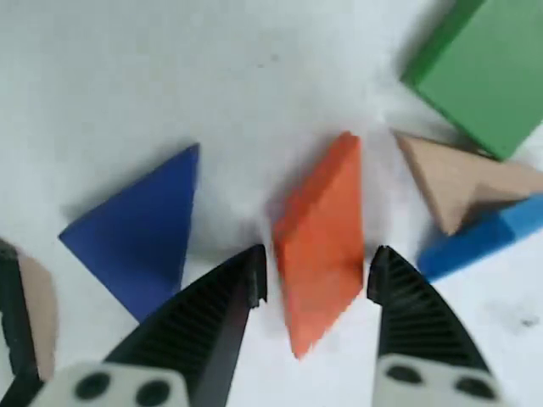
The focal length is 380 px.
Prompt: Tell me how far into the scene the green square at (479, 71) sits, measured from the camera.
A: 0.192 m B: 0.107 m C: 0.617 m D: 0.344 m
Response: B: 0.107 m

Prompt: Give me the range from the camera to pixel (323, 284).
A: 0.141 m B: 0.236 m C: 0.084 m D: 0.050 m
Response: A: 0.141 m

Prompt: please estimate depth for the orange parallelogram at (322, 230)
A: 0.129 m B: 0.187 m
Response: A: 0.129 m

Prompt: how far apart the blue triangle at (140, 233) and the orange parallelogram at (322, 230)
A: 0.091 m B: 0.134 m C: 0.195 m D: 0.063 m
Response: D: 0.063 m

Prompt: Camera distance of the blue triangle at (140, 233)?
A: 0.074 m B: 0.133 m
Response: B: 0.133 m

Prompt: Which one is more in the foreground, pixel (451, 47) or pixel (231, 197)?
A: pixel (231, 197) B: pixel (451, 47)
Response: B: pixel (451, 47)

